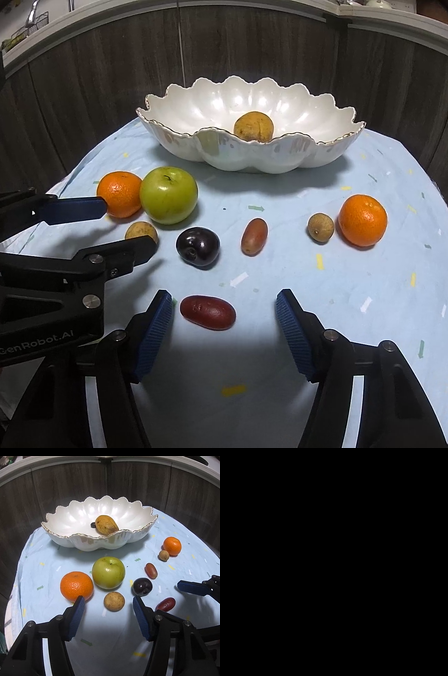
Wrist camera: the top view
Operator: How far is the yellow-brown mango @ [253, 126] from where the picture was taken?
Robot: 22.6 centimeters.
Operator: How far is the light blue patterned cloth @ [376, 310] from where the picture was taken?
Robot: 11.4 centimeters.
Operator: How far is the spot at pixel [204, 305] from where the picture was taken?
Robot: 11.4 centimeters.
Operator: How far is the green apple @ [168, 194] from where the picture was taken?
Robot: 15.0 centimeters.
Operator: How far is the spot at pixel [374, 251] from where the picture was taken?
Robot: 14.8 centimeters.
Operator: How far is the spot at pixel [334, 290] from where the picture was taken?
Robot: 12.9 centimeters.
